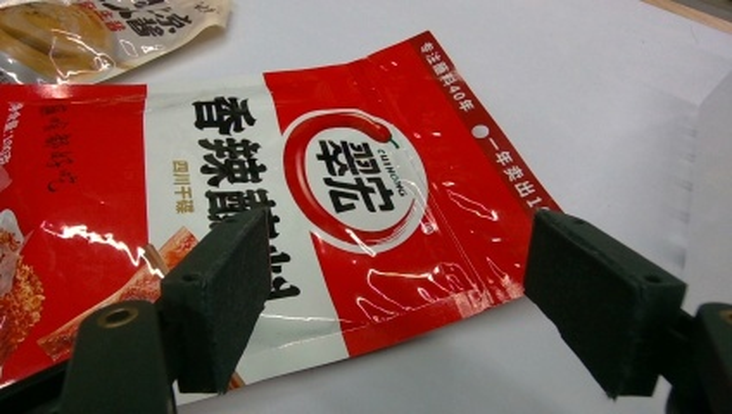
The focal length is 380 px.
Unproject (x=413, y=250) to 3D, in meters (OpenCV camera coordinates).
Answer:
(0.020, 0.018, 0.152)

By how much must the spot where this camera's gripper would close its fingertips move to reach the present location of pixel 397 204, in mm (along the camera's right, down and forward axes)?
(5, -7, 52)

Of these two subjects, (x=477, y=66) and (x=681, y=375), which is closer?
(x=681, y=375)

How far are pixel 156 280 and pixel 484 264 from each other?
0.120 meters

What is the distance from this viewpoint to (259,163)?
0.545ft

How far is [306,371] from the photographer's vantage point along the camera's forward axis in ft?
0.409

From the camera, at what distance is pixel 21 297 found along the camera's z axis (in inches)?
4.46

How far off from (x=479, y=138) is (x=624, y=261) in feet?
0.387

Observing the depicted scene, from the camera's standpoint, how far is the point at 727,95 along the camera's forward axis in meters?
0.210

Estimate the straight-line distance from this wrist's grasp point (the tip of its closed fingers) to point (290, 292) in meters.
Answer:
0.048

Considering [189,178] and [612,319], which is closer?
[612,319]

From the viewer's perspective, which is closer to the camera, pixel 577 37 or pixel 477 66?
pixel 477 66

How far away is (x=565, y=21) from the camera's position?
0.289 m

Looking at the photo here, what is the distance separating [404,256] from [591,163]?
4.96 inches

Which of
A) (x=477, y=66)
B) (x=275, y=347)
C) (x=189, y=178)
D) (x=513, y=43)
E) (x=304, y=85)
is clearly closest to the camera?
(x=275, y=347)

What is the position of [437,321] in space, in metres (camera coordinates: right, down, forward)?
(0.026, 0.042, 0.137)

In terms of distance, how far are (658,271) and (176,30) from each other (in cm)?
24.7

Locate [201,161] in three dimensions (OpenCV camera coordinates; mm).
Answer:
(-69, -19, 157)

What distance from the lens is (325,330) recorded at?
0.130 metres

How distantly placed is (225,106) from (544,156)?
166 millimetres

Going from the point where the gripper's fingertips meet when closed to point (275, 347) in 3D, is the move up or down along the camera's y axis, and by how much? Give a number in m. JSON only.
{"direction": "down", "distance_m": 0.040}

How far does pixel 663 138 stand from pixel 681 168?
23 millimetres

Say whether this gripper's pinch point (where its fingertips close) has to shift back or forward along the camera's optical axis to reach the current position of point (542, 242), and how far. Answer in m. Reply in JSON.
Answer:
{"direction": "back", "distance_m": 0.022}

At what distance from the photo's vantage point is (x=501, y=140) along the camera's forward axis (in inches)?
6.98

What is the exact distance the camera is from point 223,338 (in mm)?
71

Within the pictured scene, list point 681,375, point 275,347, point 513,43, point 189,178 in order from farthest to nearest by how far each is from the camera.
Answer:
point 513,43, point 189,178, point 275,347, point 681,375

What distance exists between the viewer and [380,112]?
0.643 ft
